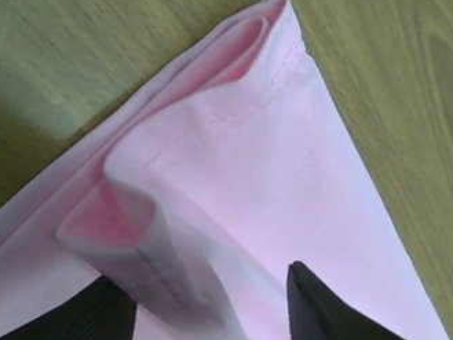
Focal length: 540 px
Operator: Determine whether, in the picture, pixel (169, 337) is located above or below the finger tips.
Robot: Pixel (169, 337) appears below the finger tips in the picture.
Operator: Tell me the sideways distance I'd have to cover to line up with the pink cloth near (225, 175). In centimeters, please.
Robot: That's 0.4 centimetres to the right.
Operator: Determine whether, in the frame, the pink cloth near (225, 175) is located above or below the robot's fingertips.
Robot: The pink cloth near (225, 175) appears above the robot's fingertips in the frame.
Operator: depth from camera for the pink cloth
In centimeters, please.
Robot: The camera is 17.7 centimetres from the pink cloth.
